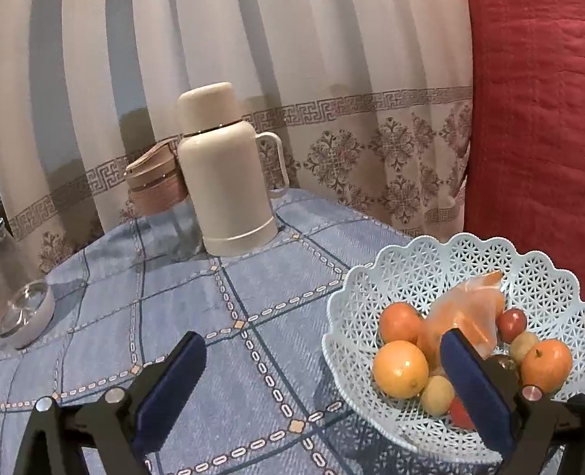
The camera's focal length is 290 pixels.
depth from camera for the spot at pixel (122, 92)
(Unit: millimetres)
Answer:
Estimated at 482 mm.
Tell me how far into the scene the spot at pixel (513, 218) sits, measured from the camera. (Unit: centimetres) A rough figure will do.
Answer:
Somewhere near 78 cm.
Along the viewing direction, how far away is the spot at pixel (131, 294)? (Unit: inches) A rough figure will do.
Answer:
Around 15 in.
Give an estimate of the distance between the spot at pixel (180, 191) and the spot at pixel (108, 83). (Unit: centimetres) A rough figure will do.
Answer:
Somewhere around 34 cm.
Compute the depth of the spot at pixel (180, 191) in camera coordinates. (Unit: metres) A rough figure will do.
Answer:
Roughly 0.40 m.
